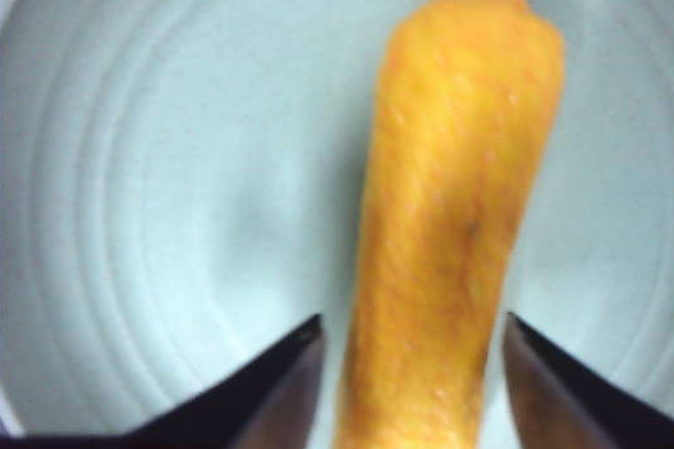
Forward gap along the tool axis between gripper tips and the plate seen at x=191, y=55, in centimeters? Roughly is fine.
about 3 cm
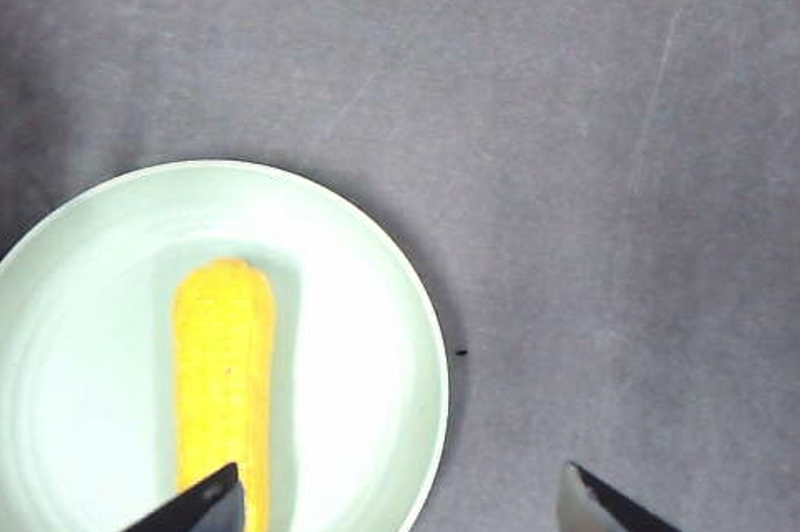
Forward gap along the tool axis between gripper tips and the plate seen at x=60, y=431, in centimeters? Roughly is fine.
about 17 cm
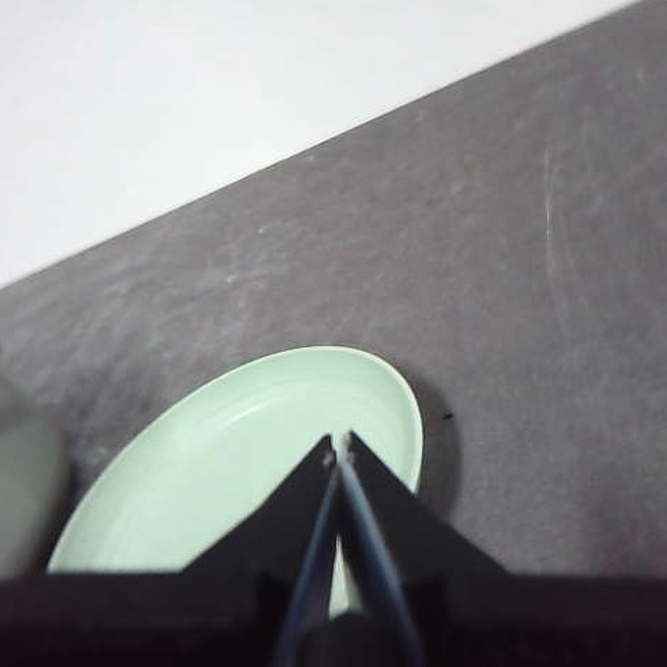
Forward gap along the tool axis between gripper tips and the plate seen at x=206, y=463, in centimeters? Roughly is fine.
about 19 cm
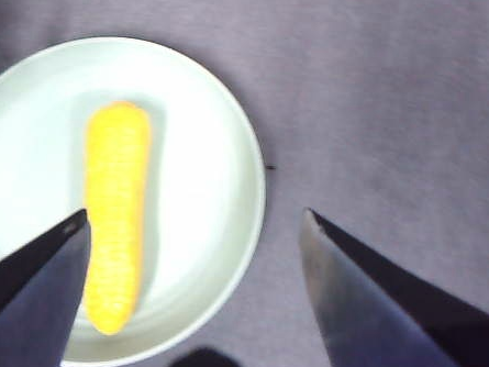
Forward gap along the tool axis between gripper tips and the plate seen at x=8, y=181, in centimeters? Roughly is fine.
about 18 cm
